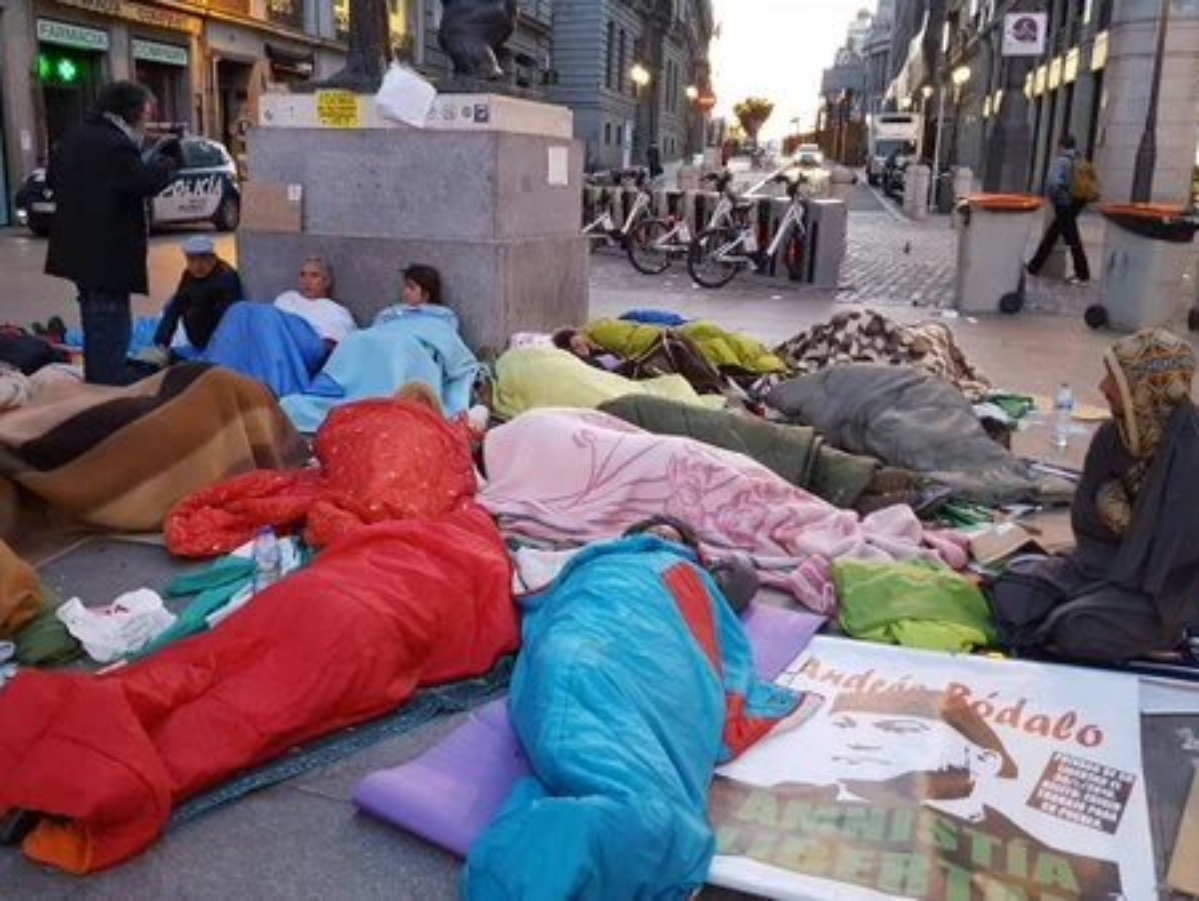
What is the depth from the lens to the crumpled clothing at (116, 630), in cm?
344.9
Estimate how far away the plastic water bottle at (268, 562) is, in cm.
379.6
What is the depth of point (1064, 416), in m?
6.453
